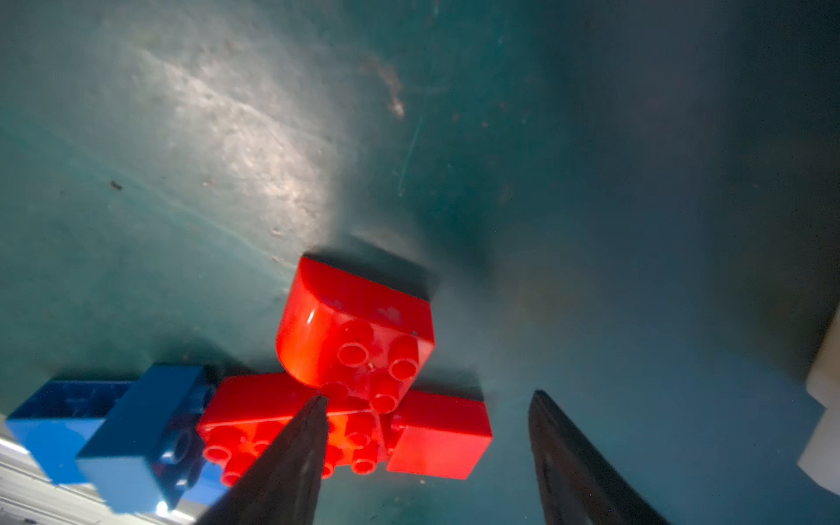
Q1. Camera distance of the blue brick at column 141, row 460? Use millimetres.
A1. Roughly 87 mm

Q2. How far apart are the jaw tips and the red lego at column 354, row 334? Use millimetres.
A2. Roughly 35 mm

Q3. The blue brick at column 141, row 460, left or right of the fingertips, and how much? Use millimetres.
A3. Left 83 mm

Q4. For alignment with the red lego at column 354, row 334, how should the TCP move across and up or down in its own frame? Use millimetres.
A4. Left 20 mm, up 27 mm

